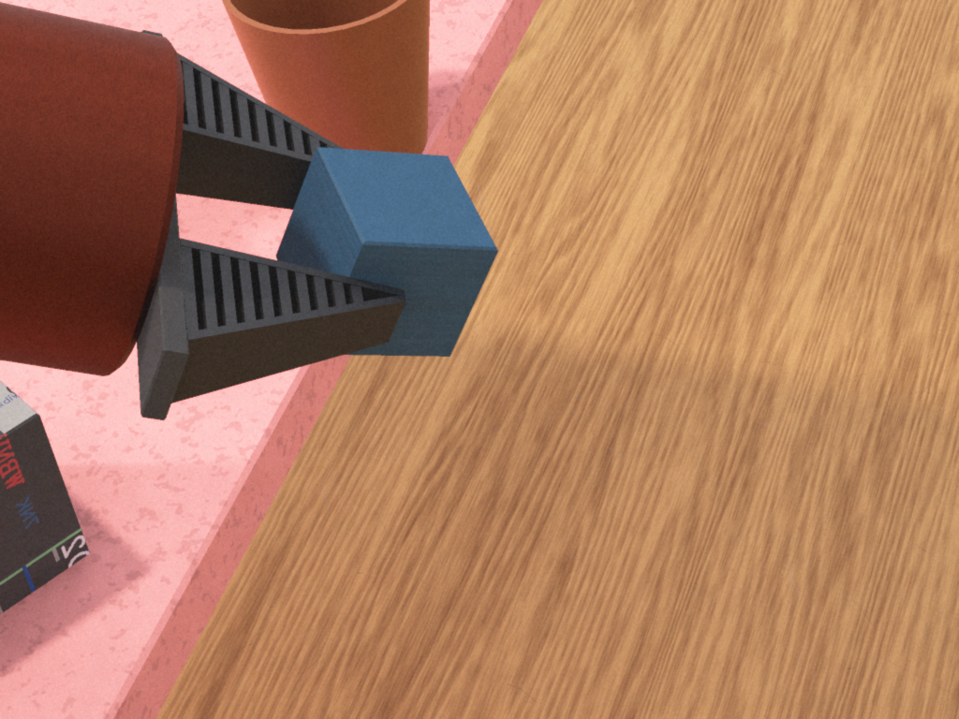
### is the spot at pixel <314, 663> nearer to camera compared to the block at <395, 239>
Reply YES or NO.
NO

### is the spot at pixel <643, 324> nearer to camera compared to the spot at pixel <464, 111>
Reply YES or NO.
NO

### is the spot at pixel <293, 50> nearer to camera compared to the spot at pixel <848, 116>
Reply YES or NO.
YES

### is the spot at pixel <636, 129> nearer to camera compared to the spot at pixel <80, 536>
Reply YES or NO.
NO

